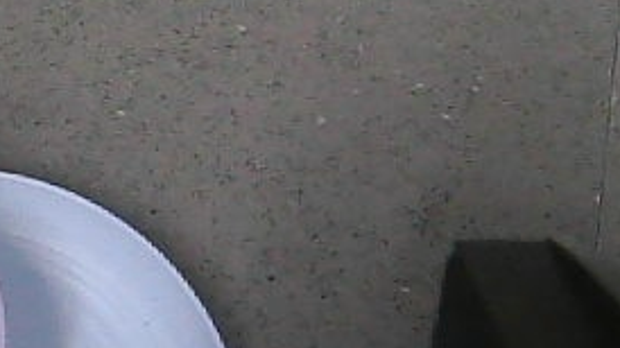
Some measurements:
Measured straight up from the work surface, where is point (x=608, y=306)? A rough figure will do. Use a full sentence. Point (x=608, y=306) is 334mm above the work surface.
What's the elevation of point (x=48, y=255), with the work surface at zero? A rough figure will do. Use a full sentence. Relative to the work surface, the height of point (x=48, y=255) is 16mm.
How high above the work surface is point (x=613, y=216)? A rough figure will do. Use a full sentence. Measured up from the work surface, point (x=613, y=216) is at 0mm.
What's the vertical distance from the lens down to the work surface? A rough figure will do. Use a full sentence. The lens's height over the work surface is 420mm.
